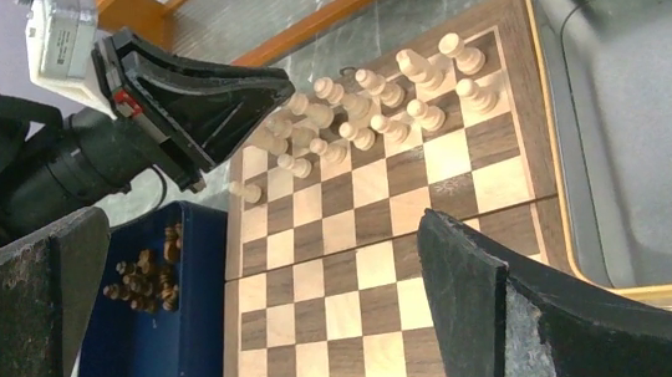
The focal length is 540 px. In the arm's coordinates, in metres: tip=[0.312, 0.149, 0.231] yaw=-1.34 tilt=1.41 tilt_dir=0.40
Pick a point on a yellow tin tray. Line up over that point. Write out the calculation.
Yellow tin tray: pixel (616, 147)
Spot straight below the gripper: (568, 323)
Error right in the picture ≈ 0.047 m
Error up in the picture ≈ 0.088 m
Picture right, in the arm's axes = (cos(yaw), sin(yaw)) = (cos(-1.34), sin(-1.34)) = (0.229, -0.973)
Picture up, in the arm's axes = (-sin(yaw), cos(yaw)) = (0.973, 0.229)
Move = error right × picture right + error up × picture up = 0.047 × (0.229, -0.973) + 0.088 × (0.973, 0.229) = (0.096, -0.026) m
New position = tip + move = (0.312, 0.149) + (0.096, -0.026) = (0.408, 0.123) m
Length of the move = √(0.096² + (-0.026)²) = 0.099 m
Lined up to begin with (within 0.02 m)? 0.099 ≥ 0.02, so no
